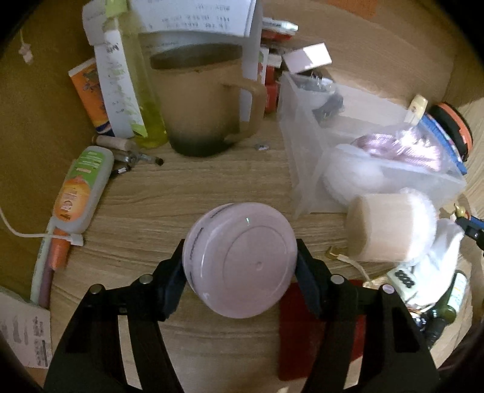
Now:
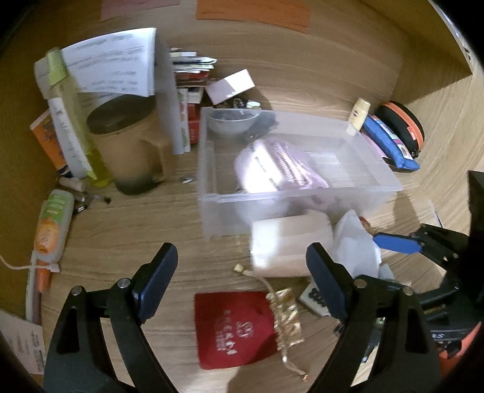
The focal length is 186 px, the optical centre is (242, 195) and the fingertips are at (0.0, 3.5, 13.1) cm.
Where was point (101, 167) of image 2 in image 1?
[154, 124]
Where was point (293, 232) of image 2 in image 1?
[404, 209]
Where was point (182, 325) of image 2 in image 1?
[258, 325]
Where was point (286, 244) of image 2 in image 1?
[400, 222]
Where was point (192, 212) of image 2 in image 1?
[274, 182]
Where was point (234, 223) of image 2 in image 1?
[327, 199]
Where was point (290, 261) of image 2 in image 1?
[401, 243]
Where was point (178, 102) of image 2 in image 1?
[257, 62]
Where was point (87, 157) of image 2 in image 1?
[139, 109]
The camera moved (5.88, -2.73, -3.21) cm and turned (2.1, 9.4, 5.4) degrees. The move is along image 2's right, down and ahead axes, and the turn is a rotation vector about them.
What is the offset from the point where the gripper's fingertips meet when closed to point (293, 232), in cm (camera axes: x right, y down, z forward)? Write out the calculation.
Same point in image 1: (404, 209)
Lens distortion: too large to triangulate
Estimated depth ≈ 14.5 cm
Right of the camera ≈ 4.1 cm
Down from the camera ≈ 3.0 cm
From the fingertips = (right, down, depth) - fingertips = (4.1, 3.0, 14.5) - (0.0, 3.5, 13.1) = (4.1, -0.5, 1.4) cm
Between the fingers? maybe
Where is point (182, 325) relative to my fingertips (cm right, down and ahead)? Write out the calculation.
Same point in image 1: (258, 325)
Lens distortion: too large to triangulate
Estimated depth ≈ 13.5 cm
Right of the camera ≈ -5.6 cm
Down from the camera ≈ 12.0 cm
From the fingertips = (right, down, depth) - fingertips = (-5.6, 12.0, 13.5) - (0.0, 3.5, 13.1) = (-5.6, 8.5, 0.4) cm
Between the fingers? no
